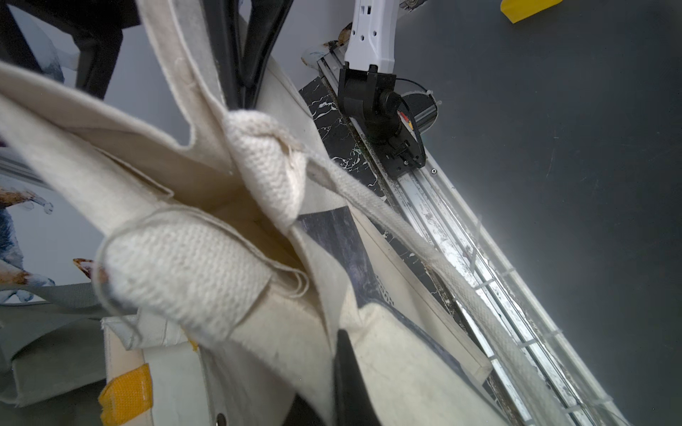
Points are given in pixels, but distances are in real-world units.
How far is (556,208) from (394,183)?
22.9cm

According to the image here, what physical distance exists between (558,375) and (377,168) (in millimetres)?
361

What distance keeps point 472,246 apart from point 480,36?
396 millimetres

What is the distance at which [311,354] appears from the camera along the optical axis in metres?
0.068

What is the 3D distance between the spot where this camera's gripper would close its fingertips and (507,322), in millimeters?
326

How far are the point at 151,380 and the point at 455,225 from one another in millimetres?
423

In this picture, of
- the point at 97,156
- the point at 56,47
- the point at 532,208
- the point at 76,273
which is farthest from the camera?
the point at 76,273

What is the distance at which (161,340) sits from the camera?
0.797ft

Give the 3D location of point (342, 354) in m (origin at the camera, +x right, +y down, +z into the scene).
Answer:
(0.003, 0.044, 0.076)

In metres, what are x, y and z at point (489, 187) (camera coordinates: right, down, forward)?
(0.244, -0.031, 0.373)

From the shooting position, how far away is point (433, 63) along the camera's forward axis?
1.615 feet

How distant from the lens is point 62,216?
60.8 cm

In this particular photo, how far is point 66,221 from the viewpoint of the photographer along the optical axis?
24.05 inches

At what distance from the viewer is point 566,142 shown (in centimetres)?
35.2

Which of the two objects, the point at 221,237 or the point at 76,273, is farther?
the point at 76,273

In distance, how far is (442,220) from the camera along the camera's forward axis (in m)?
0.385

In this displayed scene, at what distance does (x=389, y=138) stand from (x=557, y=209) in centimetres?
26.9

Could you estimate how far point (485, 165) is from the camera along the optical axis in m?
0.386

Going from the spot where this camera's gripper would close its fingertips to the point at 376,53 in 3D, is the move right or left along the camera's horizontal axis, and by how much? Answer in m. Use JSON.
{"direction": "right", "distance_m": 0.058}

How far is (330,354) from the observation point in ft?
0.238

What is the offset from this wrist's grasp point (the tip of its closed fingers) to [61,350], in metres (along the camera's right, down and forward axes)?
(-0.275, 0.084, 0.145)

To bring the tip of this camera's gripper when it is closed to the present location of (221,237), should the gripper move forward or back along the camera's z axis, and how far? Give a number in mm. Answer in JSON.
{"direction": "back", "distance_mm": 28}

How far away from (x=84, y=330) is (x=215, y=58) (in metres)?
0.351

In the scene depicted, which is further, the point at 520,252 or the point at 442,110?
the point at 442,110

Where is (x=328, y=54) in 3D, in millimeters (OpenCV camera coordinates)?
(-15, -382, 632)

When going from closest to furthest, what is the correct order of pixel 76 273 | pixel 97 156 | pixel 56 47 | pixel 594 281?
pixel 97 156
pixel 594 281
pixel 56 47
pixel 76 273

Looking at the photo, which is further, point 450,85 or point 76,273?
point 76,273
